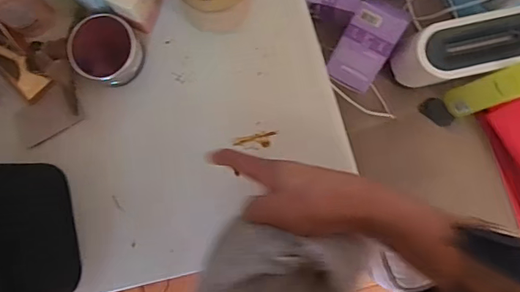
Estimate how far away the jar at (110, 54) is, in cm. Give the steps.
Opposite edges: (66, 49), (143, 49)
Actual span ≈ 9.0 cm
Span in pixels = 143 - 66 = 77 px
Focal length ≈ 470 px
Depth = focal length · actual span / span in pixels = 470 · 9.0 / 77 = 54.9 cm
